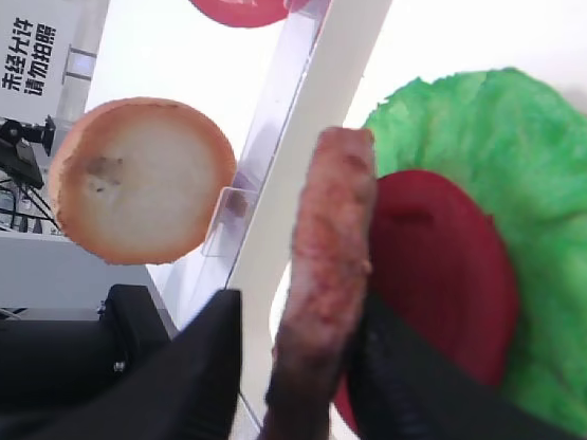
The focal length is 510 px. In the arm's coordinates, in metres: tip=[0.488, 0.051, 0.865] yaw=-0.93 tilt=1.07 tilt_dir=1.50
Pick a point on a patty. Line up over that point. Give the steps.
Patty: pixel (324, 297)
Going straight down, the gripper lands at: (417, 326)
Gap right in the picture ≈ 0.025 m, ignoring height (the point only appears left of the landing spot because of the viewpoint)
Gap up in the picture ≈ 0.004 m
Picture right, in the arm's axes = (cos(yaw), sin(yaw)) = (cos(-0.93), sin(-0.93)) = (0.598, -0.802)
Picture up, in the arm's axes = (-sin(yaw), cos(yaw)) = (0.802, 0.598)
Move = gap right × picture right + gap up × picture up = 0.025 × (0.598, -0.802) + 0.004 × (0.802, 0.598) = (0.018, -0.018) m
New position = tip + move = (0.488, 0.051) + (0.018, -0.018) = (0.506, 0.033) m
Length of the move = √(0.018² + (-0.018)²) = 0.025 m
Already lined up (within 0.02 m)? 0.025 ≥ 0.02, so no
